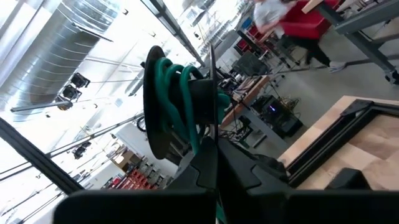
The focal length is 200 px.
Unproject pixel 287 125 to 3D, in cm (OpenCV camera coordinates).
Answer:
(109.5, 18.7, 246.6)

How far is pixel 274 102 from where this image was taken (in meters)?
2.503

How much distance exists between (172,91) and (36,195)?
5150 millimetres

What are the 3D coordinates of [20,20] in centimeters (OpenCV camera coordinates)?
(-159.9, -80.2, 179.2)

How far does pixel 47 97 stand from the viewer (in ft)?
8.835

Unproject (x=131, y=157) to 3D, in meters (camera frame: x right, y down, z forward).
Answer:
(-1.741, 1.232, 5.199)

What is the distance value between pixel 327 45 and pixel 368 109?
4.055 meters

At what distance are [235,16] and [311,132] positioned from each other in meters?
5.246

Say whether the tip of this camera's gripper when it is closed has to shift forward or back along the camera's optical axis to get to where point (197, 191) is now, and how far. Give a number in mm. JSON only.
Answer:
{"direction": "back", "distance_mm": 74}

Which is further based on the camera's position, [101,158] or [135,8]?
[101,158]

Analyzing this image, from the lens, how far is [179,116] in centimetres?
11.5

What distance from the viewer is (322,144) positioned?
0.539m

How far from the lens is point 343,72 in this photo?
2555 mm

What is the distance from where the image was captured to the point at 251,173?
64 millimetres

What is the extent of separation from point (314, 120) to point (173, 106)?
2541mm

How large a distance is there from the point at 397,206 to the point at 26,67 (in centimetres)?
286.6

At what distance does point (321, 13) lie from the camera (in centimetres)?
161.8

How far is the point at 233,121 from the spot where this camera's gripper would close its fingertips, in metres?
1.960

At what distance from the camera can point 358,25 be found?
4.604ft

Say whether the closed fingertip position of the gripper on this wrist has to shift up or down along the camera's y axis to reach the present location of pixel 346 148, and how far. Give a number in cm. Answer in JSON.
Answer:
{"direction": "down", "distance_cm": 7.5}

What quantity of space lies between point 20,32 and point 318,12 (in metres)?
2.644

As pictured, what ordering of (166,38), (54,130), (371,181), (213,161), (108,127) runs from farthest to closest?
(108,127) → (166,38) → (54,130) → (371,181) → (213,161)

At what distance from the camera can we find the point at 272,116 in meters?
2.501

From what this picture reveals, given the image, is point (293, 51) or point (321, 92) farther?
point (293, 51)

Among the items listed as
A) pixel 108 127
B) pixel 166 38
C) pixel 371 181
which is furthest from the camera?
pixel 108 127

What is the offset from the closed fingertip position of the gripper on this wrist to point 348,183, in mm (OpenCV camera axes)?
(132, 52, 80)

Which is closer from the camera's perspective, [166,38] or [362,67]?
[362,67]
